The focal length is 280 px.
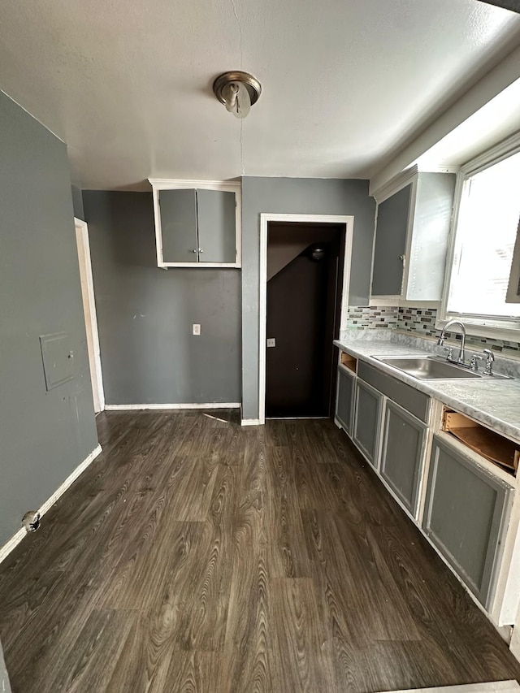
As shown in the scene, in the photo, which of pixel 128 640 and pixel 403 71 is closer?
pixel 128 640

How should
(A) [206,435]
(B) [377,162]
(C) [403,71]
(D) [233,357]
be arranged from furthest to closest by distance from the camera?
(D) [233,357] > (A) [206,435] > (B) [377,162] > (C) [403,71]

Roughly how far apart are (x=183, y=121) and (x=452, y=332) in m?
2.39

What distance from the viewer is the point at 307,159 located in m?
2.28

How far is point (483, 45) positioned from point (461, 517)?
6.97ft

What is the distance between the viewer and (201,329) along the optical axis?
10.8ft

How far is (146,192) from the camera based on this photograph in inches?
119

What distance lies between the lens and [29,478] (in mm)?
1660

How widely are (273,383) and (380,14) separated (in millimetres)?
3516

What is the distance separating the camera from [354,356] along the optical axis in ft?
7.83

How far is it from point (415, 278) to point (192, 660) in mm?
2558

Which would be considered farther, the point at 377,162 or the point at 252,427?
the point at 252,427

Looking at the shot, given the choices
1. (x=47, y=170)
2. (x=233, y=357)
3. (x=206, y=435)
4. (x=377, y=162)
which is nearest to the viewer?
(x=47, y=170)

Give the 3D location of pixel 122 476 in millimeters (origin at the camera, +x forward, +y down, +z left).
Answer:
(2152, 1000, 1059)

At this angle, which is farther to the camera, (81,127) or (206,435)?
(206,435)

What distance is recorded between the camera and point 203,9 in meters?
1.10

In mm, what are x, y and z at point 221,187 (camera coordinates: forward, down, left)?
(2732, -1555, 377)

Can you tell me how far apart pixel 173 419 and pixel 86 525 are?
146 centimetres

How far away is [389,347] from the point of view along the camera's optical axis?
2.55 m

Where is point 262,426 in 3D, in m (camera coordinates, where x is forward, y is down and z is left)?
(2.97, 0.85, -0.02)

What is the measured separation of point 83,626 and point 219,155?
2.93 metres

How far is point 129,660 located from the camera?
3.53 ft

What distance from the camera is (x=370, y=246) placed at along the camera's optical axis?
2.76 metres
